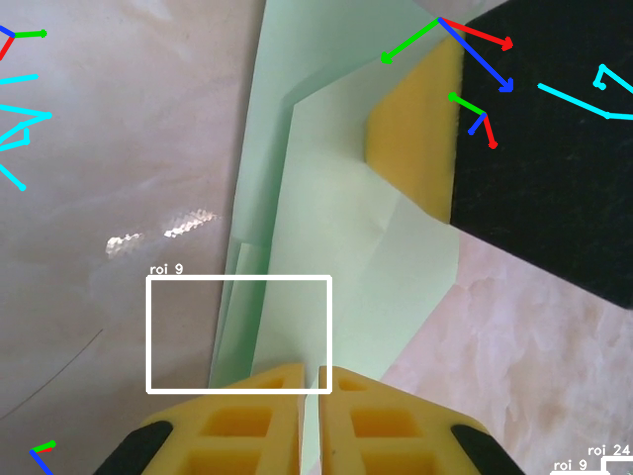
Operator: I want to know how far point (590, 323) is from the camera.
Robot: Roughly 23 centimetres
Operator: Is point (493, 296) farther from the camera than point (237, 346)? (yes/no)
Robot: Yes
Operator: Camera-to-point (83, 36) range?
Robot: Roughly 8 centimetres
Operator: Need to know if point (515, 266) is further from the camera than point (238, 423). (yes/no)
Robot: Yes
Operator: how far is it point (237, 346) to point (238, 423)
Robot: Roughly 3 centimetres
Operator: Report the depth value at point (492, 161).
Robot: Roughly 5 centimetres
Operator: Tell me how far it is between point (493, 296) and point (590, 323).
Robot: Roughly 11 centimetres
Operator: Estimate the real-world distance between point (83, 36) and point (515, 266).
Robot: Roughly 18 centimetres
